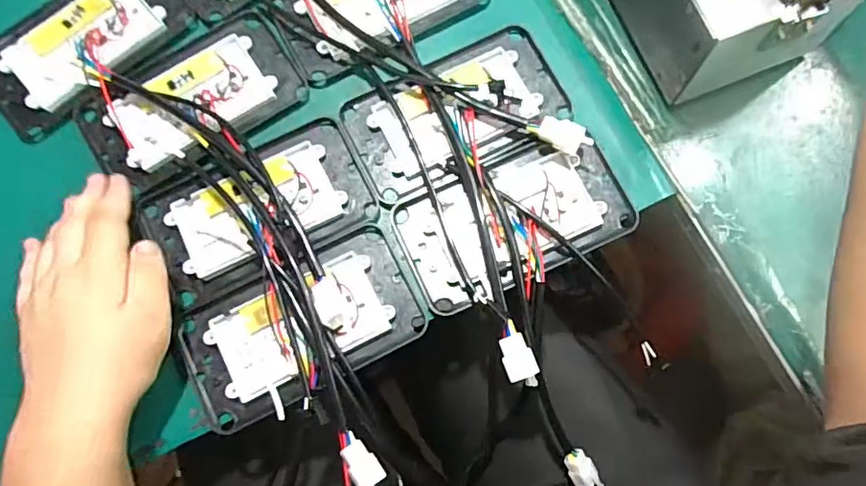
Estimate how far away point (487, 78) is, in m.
0.379
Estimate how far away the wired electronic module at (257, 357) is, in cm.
36.3
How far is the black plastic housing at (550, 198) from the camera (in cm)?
37.1
